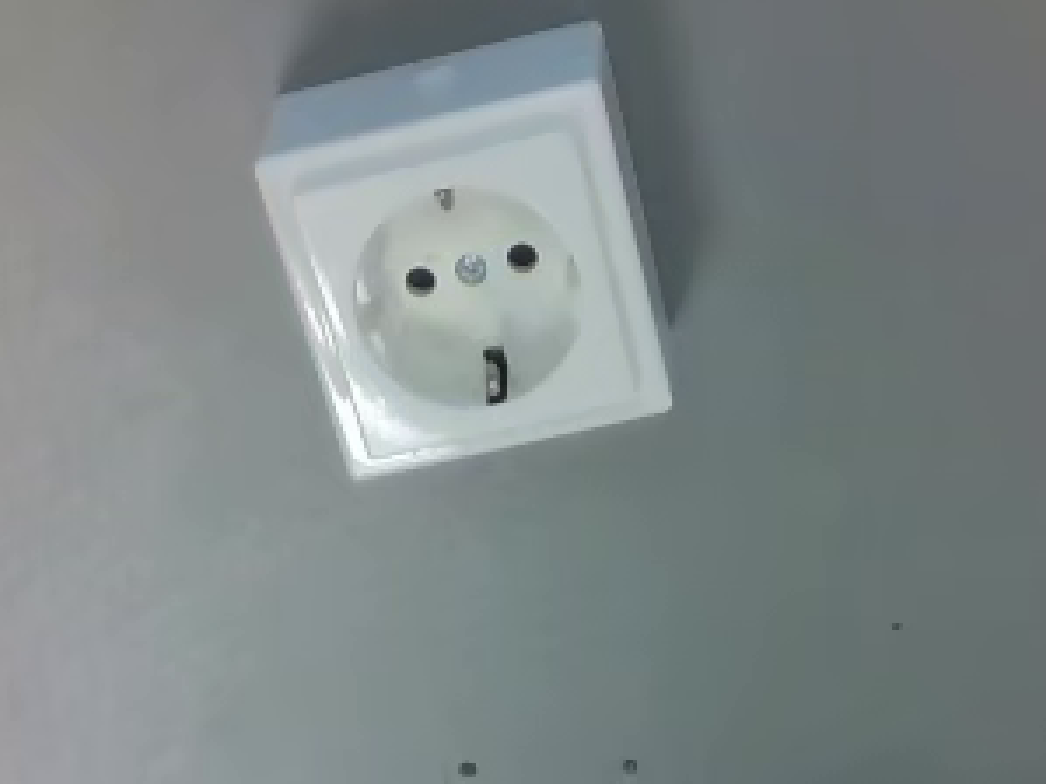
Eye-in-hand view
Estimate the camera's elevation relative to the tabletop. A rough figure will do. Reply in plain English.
The camera is 41 centimeters above the tabletop.
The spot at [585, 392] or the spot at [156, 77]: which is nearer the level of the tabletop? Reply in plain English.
Of the spot at [585, 392] and the spot at [156, 77], the spot at [156, 77] is lower.
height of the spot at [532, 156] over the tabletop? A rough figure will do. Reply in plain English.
Relative to the tabletop, the height of the spot at [532, 156] is 5 centimeters.
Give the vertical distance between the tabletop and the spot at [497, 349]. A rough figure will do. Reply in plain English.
Measured up from the tabletop, the spot at [497, 349] is at 4 centimeters.
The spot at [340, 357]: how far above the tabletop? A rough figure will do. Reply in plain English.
The spot at [340, 357] is 5 centimeters above the tabletop.
